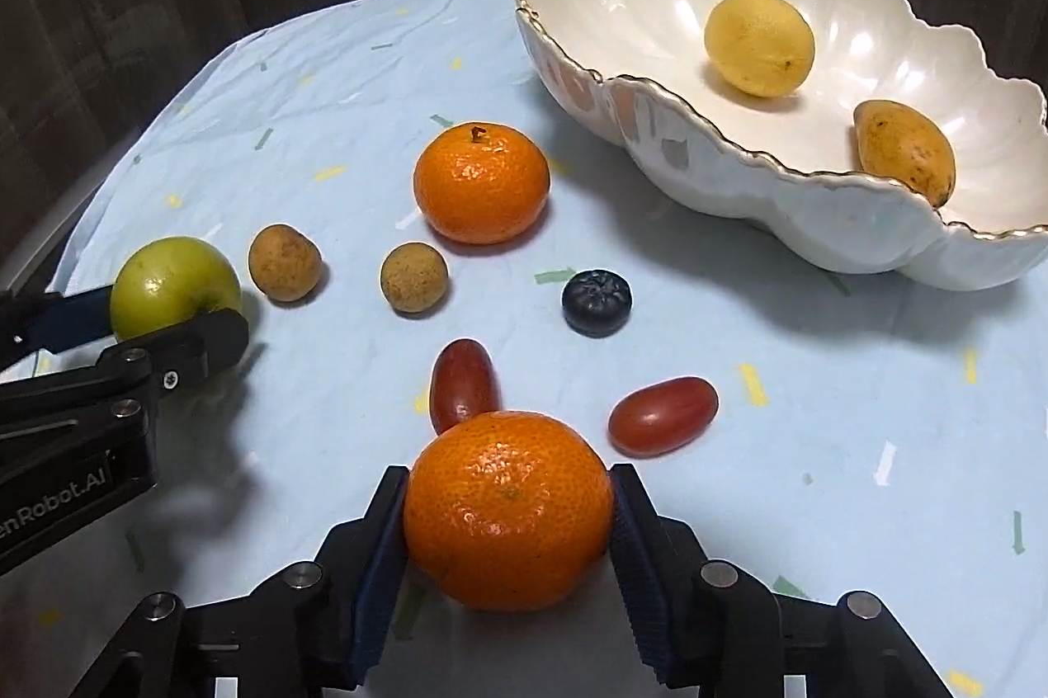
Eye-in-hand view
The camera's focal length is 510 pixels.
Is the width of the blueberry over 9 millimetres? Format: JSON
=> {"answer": true}
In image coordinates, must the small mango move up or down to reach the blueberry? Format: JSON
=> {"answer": "down"}
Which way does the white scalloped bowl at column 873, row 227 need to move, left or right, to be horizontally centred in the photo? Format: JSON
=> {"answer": "left"}
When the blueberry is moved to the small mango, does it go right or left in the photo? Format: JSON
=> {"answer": "right"}
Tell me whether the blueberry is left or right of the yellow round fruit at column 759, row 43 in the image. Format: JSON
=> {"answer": "left"}
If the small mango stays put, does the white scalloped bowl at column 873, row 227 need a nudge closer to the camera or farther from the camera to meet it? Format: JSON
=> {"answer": "farther"}
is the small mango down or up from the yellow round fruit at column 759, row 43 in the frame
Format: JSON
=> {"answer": "down"}
